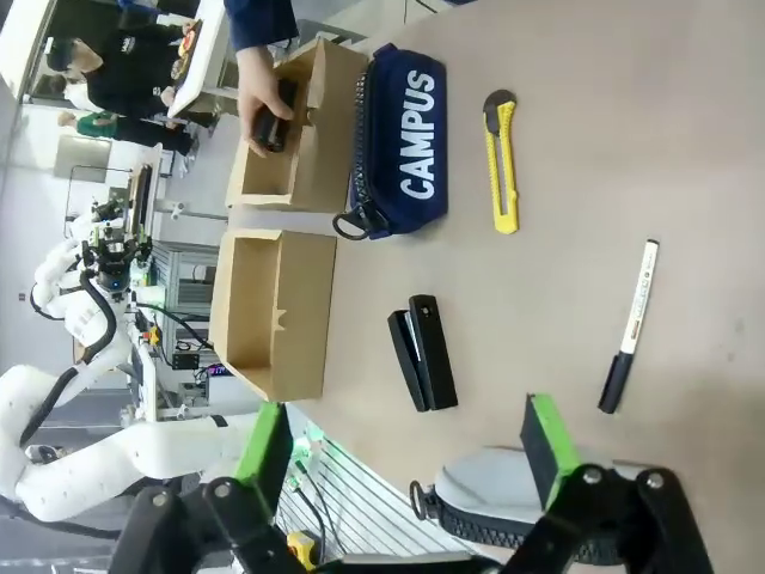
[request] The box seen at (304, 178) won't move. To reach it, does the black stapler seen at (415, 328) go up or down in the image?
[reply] up
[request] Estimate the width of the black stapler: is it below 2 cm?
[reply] no
